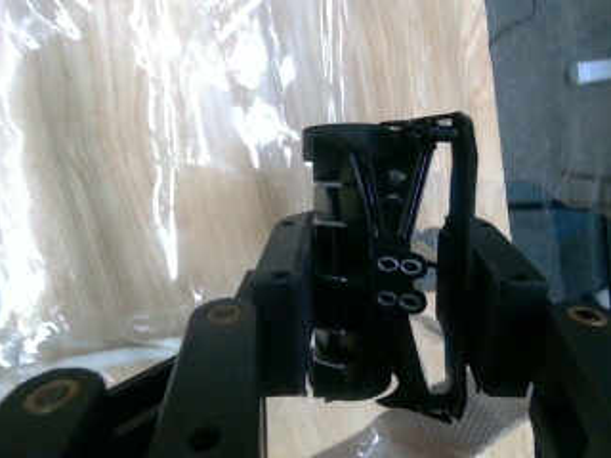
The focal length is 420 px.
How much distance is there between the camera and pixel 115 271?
225 mm

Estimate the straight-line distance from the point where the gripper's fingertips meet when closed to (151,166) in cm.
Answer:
15.9

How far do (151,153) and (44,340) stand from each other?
108 millimetres

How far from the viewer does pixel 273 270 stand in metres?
0.078

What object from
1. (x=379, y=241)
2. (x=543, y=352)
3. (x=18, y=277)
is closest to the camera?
(x=543, y=352)

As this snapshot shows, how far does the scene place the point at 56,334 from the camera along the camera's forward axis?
0.217 meters

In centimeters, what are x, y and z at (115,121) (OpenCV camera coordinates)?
(-9.7, -5.5, 22.0)

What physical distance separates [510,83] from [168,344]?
1.224 metres

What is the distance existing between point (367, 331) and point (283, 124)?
0.183 m

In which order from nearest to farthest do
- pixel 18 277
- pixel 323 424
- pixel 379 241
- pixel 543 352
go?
pixel 543 352 → pixel 379 241 → pixel 18 277 → pixel 323 424

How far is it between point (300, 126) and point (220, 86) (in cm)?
5.2

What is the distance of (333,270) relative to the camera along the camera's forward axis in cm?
9.7

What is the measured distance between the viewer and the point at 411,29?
0.282m

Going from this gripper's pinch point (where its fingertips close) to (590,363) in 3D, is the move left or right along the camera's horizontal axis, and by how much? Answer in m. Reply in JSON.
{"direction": "right", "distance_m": 0.023}

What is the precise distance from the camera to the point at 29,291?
0.212m

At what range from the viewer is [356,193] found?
94 millimetres

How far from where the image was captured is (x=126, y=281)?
227 mm

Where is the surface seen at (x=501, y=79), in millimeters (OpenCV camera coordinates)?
(553, -424, 1128)

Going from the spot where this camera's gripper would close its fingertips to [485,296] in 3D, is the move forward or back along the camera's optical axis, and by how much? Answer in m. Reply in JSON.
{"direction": "back", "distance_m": 0.033}

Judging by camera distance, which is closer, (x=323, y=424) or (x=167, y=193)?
(x=167, y=193)

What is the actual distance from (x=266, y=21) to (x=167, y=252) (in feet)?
0.475

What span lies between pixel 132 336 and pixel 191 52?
158 millimetres

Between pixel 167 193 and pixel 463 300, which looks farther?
pixel 167 193

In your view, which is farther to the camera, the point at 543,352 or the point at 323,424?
the point at 323,424

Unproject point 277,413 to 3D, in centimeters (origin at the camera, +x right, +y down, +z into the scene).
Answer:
(-1.7, 11.8, 26.6)

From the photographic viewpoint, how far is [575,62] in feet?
4.038

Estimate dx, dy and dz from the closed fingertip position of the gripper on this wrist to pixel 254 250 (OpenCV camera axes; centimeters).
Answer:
(-4.8, 0.5, 14.1)
